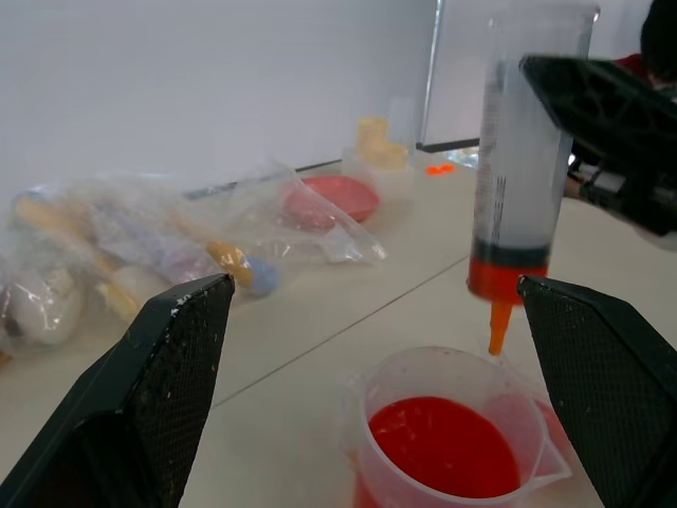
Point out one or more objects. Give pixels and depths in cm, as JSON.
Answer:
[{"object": "syringe", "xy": [524, 159], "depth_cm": 17.7}]

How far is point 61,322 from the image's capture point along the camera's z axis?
35.1 centimetres

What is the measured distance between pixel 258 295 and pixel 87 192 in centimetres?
23.4

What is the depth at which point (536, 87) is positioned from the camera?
0.159 metres

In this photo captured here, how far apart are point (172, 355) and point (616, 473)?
2.98 inches

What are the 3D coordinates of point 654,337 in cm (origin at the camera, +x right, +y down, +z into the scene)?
(5.2, 1.4, 6.8)

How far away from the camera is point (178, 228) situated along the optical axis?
1.538 ft

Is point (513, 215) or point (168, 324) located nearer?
point (168, 324)

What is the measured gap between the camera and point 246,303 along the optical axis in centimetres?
43.7

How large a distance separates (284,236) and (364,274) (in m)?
0.110

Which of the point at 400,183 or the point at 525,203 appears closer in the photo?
the point at 525,203

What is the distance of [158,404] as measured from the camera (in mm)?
63

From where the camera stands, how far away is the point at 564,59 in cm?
15.2

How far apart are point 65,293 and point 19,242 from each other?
9.3cm

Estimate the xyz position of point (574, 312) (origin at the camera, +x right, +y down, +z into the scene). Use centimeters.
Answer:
(4.6, 1.1, 8.0)

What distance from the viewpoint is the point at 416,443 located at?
235mm

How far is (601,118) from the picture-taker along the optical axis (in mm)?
153

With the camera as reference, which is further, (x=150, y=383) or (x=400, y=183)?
(x=400, y=183)
